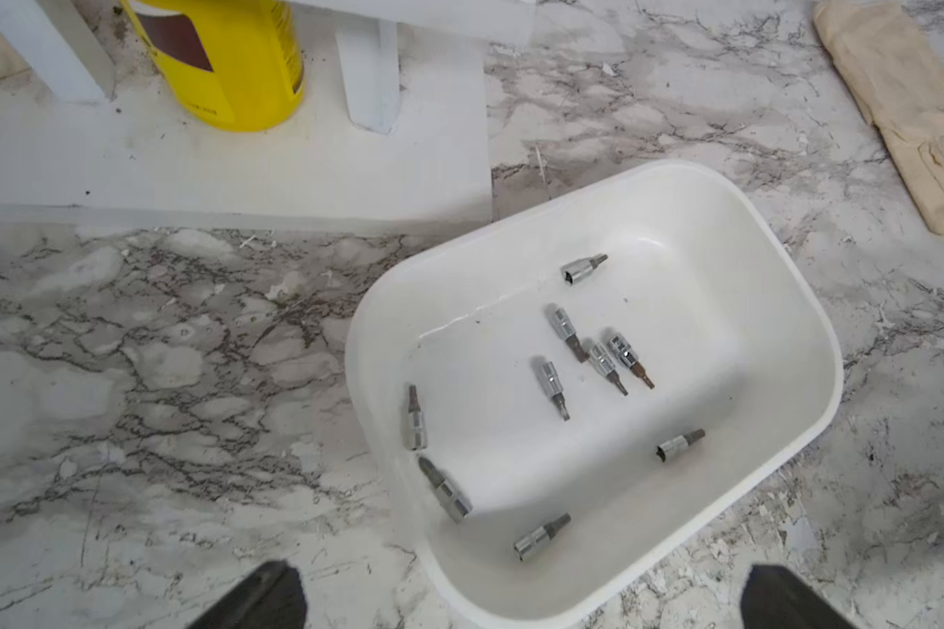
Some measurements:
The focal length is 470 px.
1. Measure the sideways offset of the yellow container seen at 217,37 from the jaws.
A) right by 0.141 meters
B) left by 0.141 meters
B
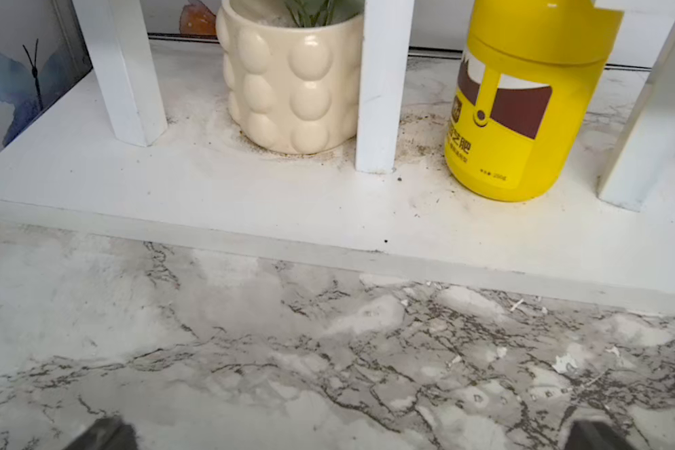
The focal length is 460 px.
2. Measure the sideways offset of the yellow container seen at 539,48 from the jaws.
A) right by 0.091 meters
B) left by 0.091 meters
A
